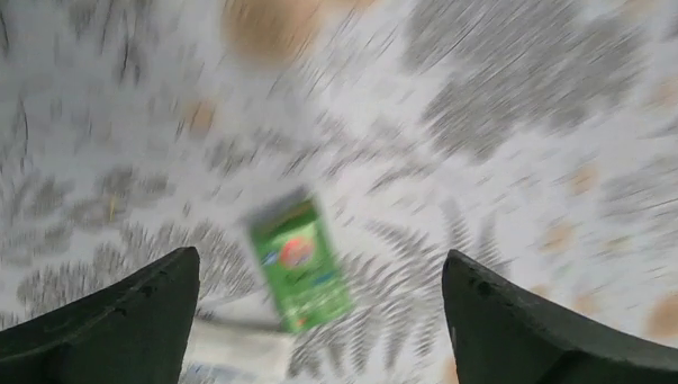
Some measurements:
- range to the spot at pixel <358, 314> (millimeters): 267
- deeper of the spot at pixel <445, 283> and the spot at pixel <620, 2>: spot at pixel <620, 2>
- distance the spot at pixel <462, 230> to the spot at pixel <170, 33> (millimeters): 175
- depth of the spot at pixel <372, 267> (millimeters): 259
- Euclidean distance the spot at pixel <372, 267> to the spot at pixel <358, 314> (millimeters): 30
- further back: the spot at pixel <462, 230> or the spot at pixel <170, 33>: spot at pixel <462, 230>
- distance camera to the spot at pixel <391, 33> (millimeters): 217
